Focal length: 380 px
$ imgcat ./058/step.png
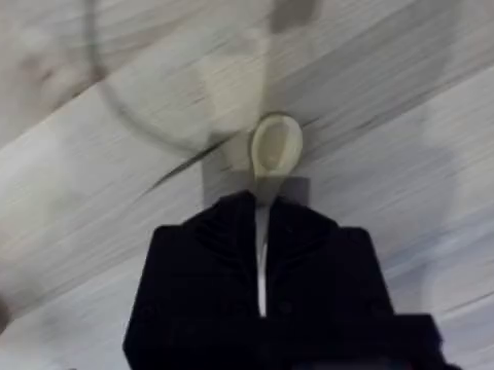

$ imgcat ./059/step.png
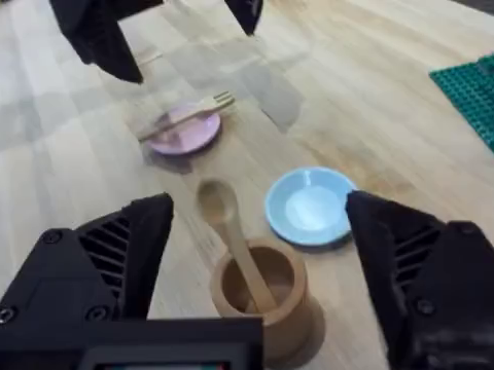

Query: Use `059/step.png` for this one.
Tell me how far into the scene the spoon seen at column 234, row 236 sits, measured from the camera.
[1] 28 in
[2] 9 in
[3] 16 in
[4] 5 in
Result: [2] 9 in
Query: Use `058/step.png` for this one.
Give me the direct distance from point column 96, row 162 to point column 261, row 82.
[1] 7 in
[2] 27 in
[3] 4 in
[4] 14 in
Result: [3] 4 in
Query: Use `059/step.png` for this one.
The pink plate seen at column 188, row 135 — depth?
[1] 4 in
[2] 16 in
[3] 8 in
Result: [2] 16 in
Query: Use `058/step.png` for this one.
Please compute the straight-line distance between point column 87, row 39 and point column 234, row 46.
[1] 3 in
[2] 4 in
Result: [1] 3 in
